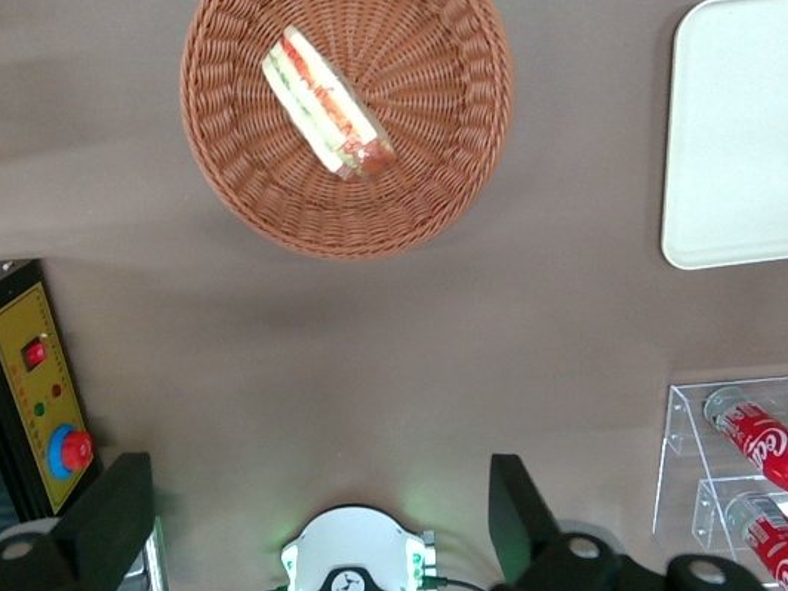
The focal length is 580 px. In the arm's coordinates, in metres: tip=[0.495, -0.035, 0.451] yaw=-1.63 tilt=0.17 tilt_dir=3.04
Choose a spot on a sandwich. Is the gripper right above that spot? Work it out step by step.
Sandwich: pixel (325, 105)
Going straight down, the gripper lands at: (356, 185)
Gap right in the picture: about -0.023 m
Gap up in the picture: about 0.082 m
Picture right, in the arm's axes = (cos(yaw), sin(yaw)) = (cos(-1.63), sin(-1.63)) = (-0.059, -0.998)
Picture up, in the arm's axes = (-sin(yaw), cos(yaw)) = (0.998, -0.059)
Move = gap right * picture right + gap up * picture up = -0.023 * (-0.059, -0.998) + 0.082 * (0.998, -0.059) = (0.083, 0.018) m
New position = tip + move = (0.495, -0.035) + (0.083, 0.018) = (0.578, -0.017) m
Distance to move = sqrt(0.083^2 + 0.018^2) = 0.085 m
Lined up (within 0.02 m)? 0.085 >= 0.02, so no
